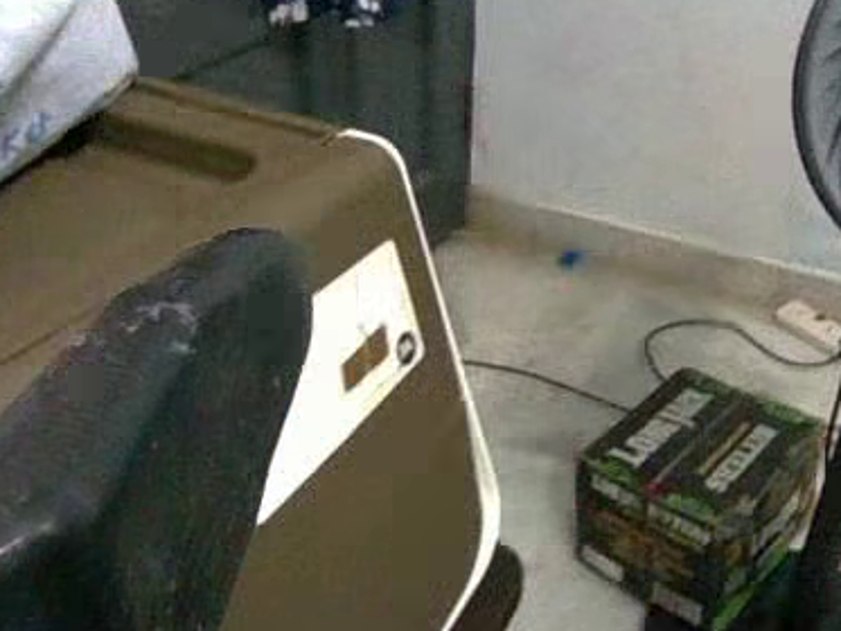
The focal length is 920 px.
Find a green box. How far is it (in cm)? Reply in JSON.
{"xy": [700, 499], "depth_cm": 89.8}
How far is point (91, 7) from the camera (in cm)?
33.7
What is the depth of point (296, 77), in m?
1.042
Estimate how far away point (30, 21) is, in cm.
30.3
